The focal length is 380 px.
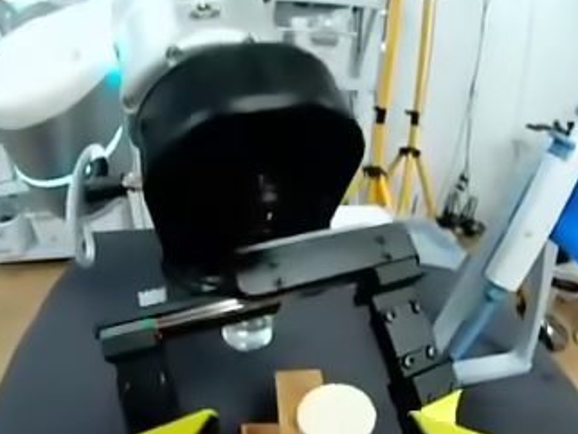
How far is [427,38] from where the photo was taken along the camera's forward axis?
67.64 inches

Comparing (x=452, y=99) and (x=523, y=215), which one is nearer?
(x=523, y=215)

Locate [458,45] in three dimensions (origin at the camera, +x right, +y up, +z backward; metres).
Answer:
(1.053, 1.154, -2.119)

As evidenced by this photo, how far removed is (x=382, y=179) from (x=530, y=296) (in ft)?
4.836

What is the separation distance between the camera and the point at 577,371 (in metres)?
1.253

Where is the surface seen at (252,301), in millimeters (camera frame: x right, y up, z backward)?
(-14, -31, -138)

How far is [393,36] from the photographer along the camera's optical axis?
1513 mm

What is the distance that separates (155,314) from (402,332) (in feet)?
0.319

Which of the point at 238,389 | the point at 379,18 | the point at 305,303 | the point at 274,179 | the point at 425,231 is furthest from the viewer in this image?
the point at 379,18

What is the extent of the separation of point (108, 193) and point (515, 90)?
2850 millimetres

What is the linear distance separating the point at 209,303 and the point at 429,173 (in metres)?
2.555

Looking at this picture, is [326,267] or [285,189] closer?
[285,189]

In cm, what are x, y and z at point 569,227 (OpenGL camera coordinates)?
(19.4, 0.1, -21.2)

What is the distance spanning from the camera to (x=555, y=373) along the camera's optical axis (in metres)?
0.350

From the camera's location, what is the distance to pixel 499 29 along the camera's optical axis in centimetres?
209.1

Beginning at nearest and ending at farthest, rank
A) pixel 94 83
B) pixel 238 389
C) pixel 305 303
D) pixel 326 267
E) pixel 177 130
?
pixel 177 130, pixel 326 267, pixel 94 83, pixel 238 389, pixel 305 303

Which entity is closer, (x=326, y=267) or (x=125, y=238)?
(x=326, y=267)

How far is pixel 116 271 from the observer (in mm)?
549

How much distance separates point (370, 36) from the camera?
6.440 ft

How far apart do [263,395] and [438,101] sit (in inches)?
93.04

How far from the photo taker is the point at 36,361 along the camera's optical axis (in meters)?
0.365

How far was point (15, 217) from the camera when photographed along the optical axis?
192.0 cm

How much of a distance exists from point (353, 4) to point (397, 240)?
1727 millimetres
